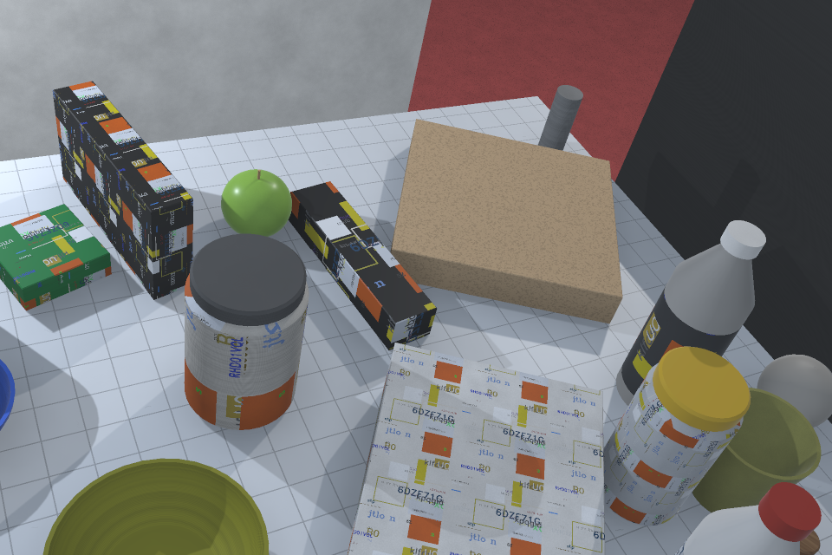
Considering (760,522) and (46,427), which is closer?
(760,522)

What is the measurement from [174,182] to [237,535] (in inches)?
11.46

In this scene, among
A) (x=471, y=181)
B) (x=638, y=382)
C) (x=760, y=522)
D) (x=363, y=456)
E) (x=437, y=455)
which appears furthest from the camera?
(x=471, y=181)

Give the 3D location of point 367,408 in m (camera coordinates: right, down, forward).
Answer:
(-0.040, 0.108, 0.724)

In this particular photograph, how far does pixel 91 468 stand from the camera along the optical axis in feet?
2.10

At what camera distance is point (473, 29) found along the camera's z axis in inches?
124.00

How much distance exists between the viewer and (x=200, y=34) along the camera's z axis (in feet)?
3.96

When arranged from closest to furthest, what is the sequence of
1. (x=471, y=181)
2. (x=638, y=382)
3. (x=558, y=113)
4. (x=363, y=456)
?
1. (x=363, y=456)
2. (x=638, y=382)
3. (x=471, y=181)
4. (x=558, y=113)

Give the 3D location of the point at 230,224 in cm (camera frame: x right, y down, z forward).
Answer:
(-17.2, -5.0, 81.6)

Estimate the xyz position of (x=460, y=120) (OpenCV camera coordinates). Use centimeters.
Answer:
(5.3, -18.8, 105.0)

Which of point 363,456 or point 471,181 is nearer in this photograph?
point 363,456

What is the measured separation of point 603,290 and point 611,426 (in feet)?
0.44

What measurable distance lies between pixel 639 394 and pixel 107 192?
475mm

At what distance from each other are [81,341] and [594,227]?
0.50 meters

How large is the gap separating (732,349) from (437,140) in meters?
0.37

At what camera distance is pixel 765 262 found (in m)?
1.12

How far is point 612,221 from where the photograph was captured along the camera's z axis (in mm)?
901

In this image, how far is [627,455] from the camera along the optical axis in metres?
0.66

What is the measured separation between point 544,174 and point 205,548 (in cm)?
52.6

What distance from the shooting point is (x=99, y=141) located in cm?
74.0

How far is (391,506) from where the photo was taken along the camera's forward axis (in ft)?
1.94

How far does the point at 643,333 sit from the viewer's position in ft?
2.45
